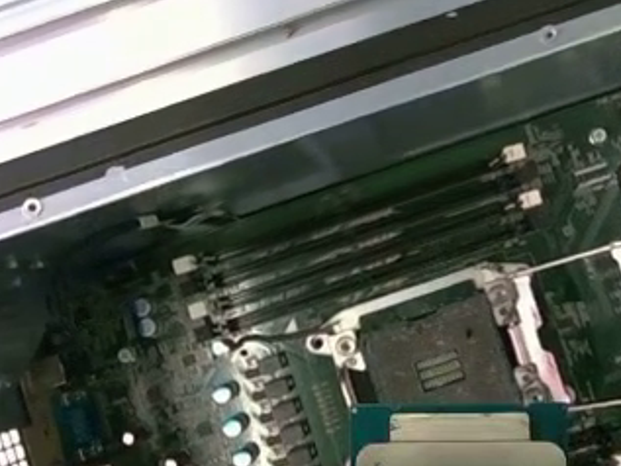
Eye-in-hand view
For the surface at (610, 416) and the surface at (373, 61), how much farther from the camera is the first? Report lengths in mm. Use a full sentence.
Behind the surface at (373, 61), at a greater camera distance, sits the surface at (610, 416), by 126 mm.
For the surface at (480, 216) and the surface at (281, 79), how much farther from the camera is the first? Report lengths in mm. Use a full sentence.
Behind the surface at (281, 79), at a greater camera distance, sits the surface at (480, 216), by 133 mm.
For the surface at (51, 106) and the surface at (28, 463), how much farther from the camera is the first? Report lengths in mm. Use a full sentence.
Behind the surface at (28, 463), at a greater camera distance, sits the surface at (51, 106), by 68 mm.
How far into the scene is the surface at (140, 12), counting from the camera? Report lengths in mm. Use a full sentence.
The distance between the lens and the surface at (140, 12) is 388 mm.
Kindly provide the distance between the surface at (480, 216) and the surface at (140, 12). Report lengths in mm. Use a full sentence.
From the surface at (480, 216) to the surface at (140, 12) it is 193 mm.
